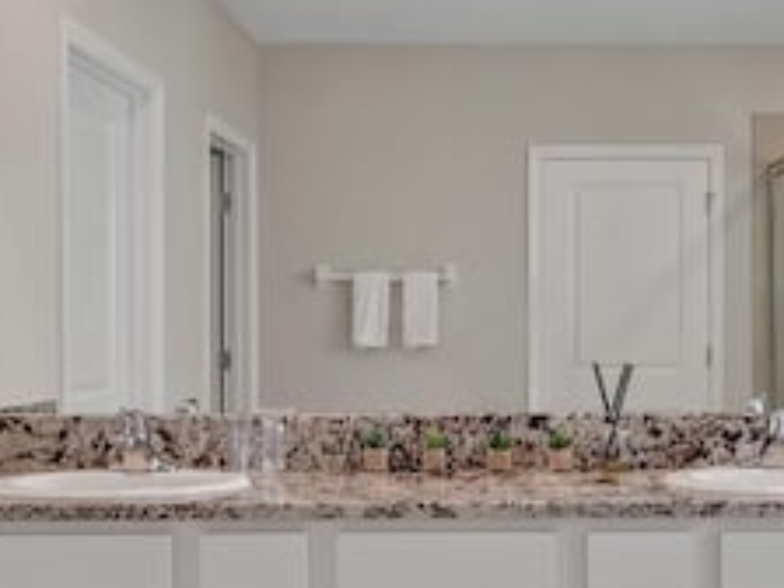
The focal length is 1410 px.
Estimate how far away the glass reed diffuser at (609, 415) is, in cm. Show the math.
Edges: (617, 365), (613, 470)
Actual size ≈ 22.0 cm
Size in pixels = √((617 − 613)² + (470 − 365)²) = 105 px
Distance = focal length × actual size / size in pixels = 1410 × 22.0 / 105 = 295.4 cm
